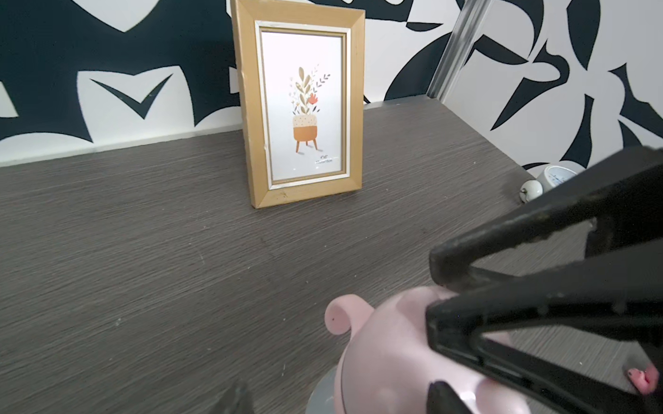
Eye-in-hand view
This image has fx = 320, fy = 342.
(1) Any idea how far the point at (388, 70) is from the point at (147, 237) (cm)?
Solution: 51.2 centimeters
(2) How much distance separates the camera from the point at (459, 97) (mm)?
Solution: 739 millimeters
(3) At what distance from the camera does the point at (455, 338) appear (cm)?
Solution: 9.2 centimeters
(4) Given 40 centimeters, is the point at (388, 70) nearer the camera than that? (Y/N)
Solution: N
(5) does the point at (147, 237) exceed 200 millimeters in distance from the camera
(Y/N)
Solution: Y
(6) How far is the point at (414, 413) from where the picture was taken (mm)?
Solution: 101 millimeters
